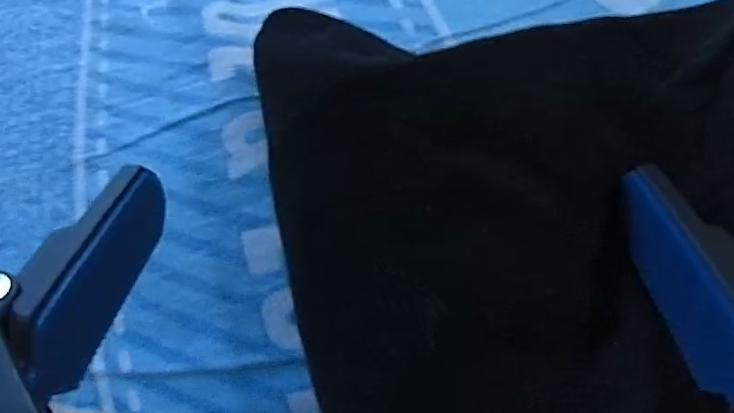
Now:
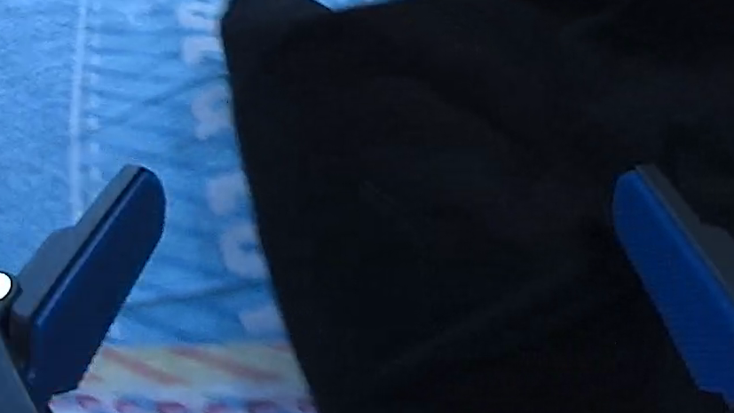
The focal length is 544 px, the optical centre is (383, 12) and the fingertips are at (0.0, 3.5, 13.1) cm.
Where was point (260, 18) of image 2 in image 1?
[299, 51]
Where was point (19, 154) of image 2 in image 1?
[14, 176]
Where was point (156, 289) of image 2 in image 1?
[186, 359]
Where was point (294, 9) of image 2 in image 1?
[340, 45]
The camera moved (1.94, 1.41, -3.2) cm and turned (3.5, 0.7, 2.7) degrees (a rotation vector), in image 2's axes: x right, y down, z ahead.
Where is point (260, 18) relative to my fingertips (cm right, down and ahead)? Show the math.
Same point in image 1: (299, 51)
Lens distortion: small
Without the rotation = (299, 51) rotated by (-3.5, -0.7, -2.7) degrees = (294, 89)
Shift in y = 89 − 18 = 71 px
Pixels from centre = 89 − 12 = 77 px
Depth = (focal length × move down − pixels from centre × move ahead) / shift = (544 × 1.41 − 77 × (-3.2)) / 71 = (767.04 − (-246.4)) / 71 = 1013.44 / 71 = 14.3 cm
Right of the camera = (x − centre x) × depth / focal length = (260 − 383) × 14.3 / 544 = -3.2 cm
Down from the camera = (y − centre y) × depth / focal length = (18 − 12) × 14.3 / 544 = 0.2 cm
From the fingertips = (right, down, depth) − fingertips = (-3.2, 0.2, 14.3) − (0.0, 3.5, 13.1) = (-3.2, -3.3, 1.2) cm
If I closed now, would that point be between the fingertips? no
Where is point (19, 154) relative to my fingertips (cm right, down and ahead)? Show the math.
Same point in image 1: (14, 176)
Lens distortion: too large to triangulate
Depth by eye ≈ 16.9 cm
Right of the camera ≈ -13.9 cm
Down from the camera ≈ 5.4 cm
From the fingertips = (right, down, depth) − fingertips = (-13.9, 5.4, 16.9) − (0.0, 3.5, 13.1) = (-13.9, 1.9, 3.8) cm
If I closed now, would that point be between the fingertips? no
